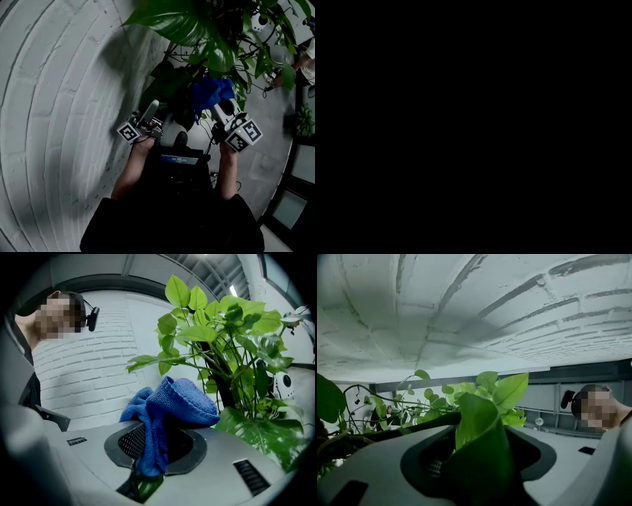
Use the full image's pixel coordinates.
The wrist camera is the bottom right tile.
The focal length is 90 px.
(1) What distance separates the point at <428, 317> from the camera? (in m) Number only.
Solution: 0.138
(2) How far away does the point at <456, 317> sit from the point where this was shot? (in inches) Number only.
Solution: 5.9
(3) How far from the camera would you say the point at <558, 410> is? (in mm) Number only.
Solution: 1407
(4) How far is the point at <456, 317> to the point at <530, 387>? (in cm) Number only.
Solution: 223.8
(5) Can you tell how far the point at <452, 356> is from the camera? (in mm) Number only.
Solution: 403
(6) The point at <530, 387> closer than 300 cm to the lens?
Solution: Yes
